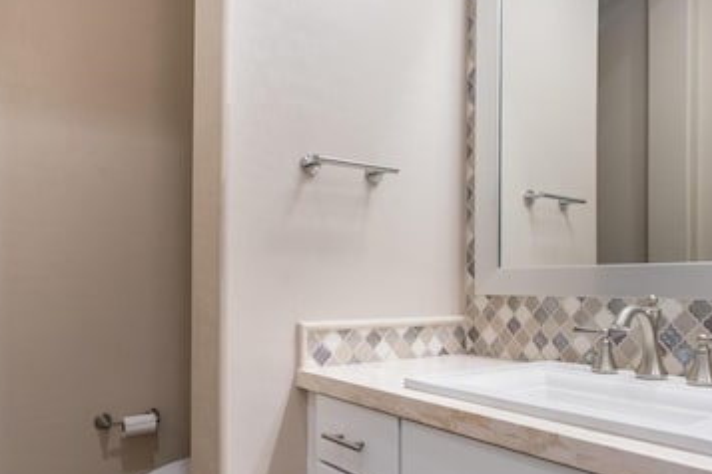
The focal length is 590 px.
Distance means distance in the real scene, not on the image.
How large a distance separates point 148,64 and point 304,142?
3.55ft

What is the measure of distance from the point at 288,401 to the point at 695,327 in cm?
91

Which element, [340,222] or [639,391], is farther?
[340,222]

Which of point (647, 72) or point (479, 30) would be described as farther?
point (479, 30)

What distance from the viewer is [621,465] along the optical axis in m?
0.71

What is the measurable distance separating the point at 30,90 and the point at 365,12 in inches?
45.7

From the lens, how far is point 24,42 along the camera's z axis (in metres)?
2.03

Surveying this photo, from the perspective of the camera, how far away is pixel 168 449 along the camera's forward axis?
7.11ft

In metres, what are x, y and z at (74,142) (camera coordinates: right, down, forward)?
(-0.93, -0.31, 2.09)

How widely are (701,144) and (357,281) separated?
83 cm

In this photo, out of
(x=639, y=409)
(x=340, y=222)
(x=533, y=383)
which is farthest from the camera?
(x=340, y=222)

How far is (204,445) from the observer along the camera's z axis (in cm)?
136

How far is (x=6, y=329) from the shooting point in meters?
1.94

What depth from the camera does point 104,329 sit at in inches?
82.4

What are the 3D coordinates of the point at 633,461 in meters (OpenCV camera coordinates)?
(0.35, 0.28, 0.69)

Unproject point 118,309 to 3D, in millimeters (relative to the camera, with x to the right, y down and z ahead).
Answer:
(-823, 262, 2122)

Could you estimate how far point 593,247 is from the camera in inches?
54.8

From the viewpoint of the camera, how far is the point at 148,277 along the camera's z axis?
2.18 m

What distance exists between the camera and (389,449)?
111 centimetres

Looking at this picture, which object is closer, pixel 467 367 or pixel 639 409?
pixel 639 409

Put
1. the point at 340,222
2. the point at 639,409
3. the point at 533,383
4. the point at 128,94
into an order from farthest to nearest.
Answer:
the point at 128,94
the point at 340,222
the point at 533,383
the point at 639,409

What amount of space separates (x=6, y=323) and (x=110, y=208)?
49 cm

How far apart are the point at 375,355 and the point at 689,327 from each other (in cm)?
73
